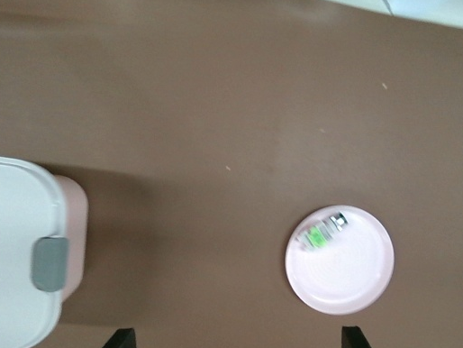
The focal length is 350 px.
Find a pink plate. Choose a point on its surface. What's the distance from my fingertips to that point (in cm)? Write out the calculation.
Where the fingertips would meet: pixel (239, 334), depth ≈ 16.4 cm
Pink plate: pixel (351, 270), depth ≈ 60.4 cm
Forward = object depth − fingertip depth = 60.4 − 16.4 = 44.0 cm
Right of the fingertips ≈ 16.6 cm
Down from the fingertips ≈ 5.0 cm
Total distance = √(forward² + right² + down²) = √(44.0² + 16.6² + 5.0²) = 47.3 cm
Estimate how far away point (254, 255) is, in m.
0.591
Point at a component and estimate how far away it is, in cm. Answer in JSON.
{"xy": [319, 233], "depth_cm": 56.6}
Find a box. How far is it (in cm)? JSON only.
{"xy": [9, 250], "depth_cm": 41.0}
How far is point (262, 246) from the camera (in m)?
0.591
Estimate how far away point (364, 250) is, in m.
0.603
